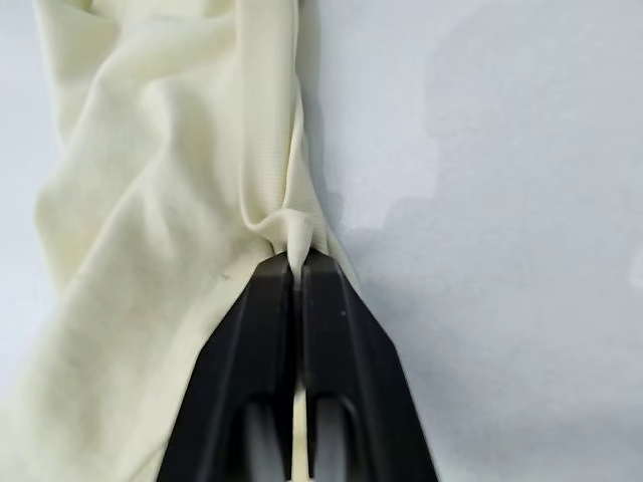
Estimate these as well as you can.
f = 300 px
Along the viewing direction, how far away is the surface at [407, 118]?
Answer: 8.5 centimetres
Along the viewing direction, how far away is the surface at [356, 116]?
Answer: 9.0 centimetres
Along the viewing direction, how far away is the surface at [484, 392]?
Answer: 7.3 centimetres
Along the viewing direction, how far away is the surface at [304, 109]?
Answer: 9.4 centimetres
Along the viewing direction, how far away is the surface at [349, 216]?
Answer: 8.8 centimetres
